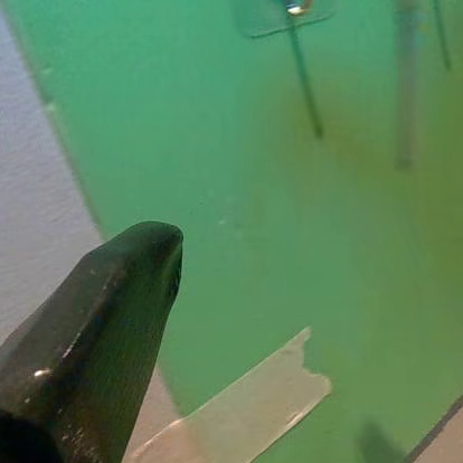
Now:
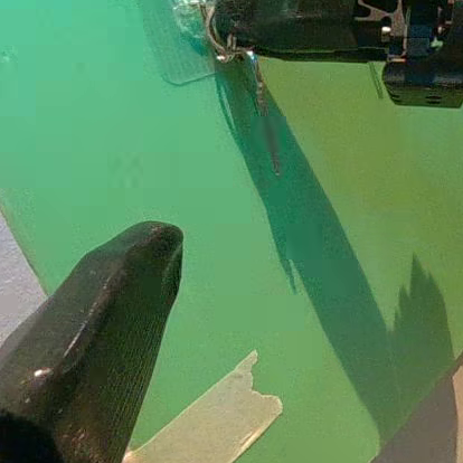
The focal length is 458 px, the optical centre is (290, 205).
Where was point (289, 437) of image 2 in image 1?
[334, 419]
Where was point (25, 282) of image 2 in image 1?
[86, 235]
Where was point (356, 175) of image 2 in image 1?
[419, 150]
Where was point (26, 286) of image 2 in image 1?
[88, 240]
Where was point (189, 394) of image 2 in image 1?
[241, 365]
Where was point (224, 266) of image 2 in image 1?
[284, 235]
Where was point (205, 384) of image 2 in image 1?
[257, 356]
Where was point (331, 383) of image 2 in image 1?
[378, 366]
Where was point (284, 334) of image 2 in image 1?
[337, 312]
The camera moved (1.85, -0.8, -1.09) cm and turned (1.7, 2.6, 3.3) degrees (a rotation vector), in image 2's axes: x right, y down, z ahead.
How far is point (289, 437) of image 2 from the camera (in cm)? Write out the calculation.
Same point in image 1: (334, 419)
Lens distortion: small
With the camera's turn undone = (334, 419) rotated by (-1.7, -2.6, -3.3) degrees = (326, 433)
Shift in x = 326 - 289 = 37 px
Pixels from centre = 326 - 290 = 36 px
Depth = (focal length * move right - pixels from centre * move ahead) / shift = (458 * 1.85 - 36 * (-1.09)) / 37 = (847.3 - (-39.24)) / 37 = 886.54 / 37 = 24.0 cm
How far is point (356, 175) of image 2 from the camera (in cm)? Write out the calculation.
Same point in image 1: (419, 150)
Lens distortion: small
With the camera's turn undone = (419, 150) rotated by (-1.7, -2.6, -3.3) degrees = (394, 158)
Shift in x = 394 - 356 = 38 px
Pixels from centre = 394 - 290 = 104 px
Depth = (focal length * move right - pixels from centre * move ahead) / shift = (458 * 1.85 - 104 * (-1.09)) / 38 = (847.3 - (-113.36)) / 38 = 960.66 / 38 = 25.3 cm
